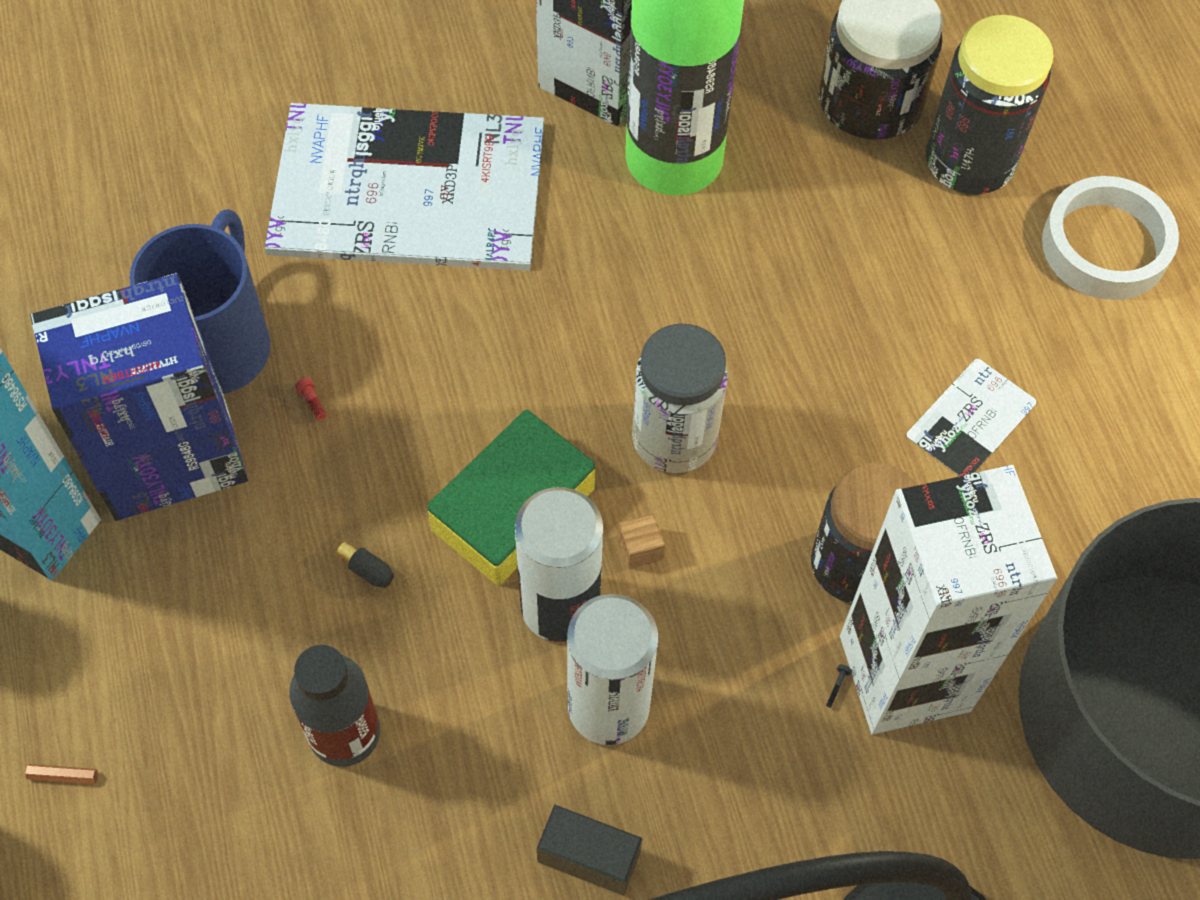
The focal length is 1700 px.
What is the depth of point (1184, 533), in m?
1.096
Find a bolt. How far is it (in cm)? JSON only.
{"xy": [838, 683], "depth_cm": 111.4}
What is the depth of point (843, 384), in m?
1.225
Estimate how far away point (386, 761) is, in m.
1.093
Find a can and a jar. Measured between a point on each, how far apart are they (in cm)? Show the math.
Can: at (610, 668), depth ≈ 98.3 cm
Jar: at (679, 398), depth ≈ 109.4 cm
Gap across the image ≈ 16.5 cm
Depth gap = 109.4 - 98.3 = 11.1 cm
Distance = sqrt(gap across the image^2 + depth gap^2) = sqrt(16.5^2 + 11.1^2) = 19.9 cm
